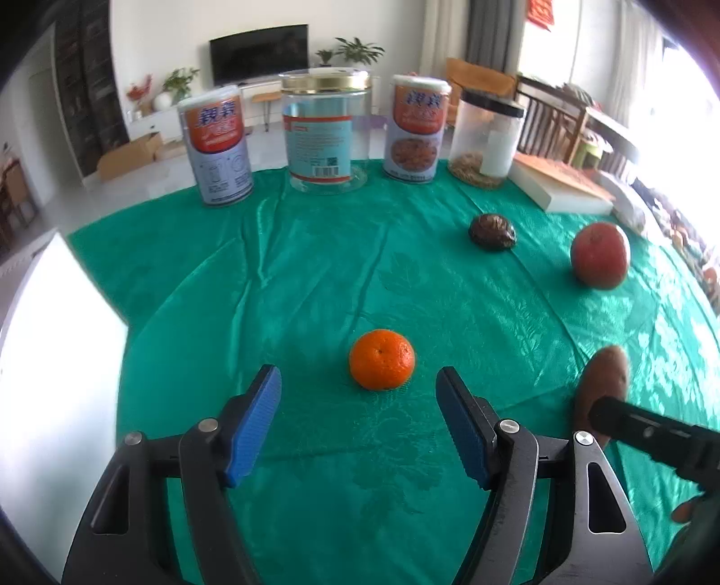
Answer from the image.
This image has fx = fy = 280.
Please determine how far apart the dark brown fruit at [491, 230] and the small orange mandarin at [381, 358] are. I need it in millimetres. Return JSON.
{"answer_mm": 161}
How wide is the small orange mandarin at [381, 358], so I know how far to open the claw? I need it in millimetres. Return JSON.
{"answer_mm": 35}
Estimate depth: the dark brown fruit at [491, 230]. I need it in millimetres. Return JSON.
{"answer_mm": 219}
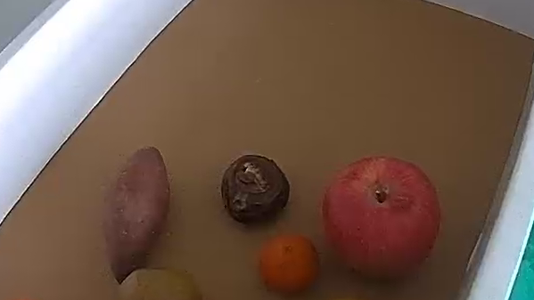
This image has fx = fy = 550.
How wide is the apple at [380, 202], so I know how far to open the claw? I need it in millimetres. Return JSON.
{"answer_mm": 64}
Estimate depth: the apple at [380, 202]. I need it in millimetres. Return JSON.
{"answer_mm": 285}
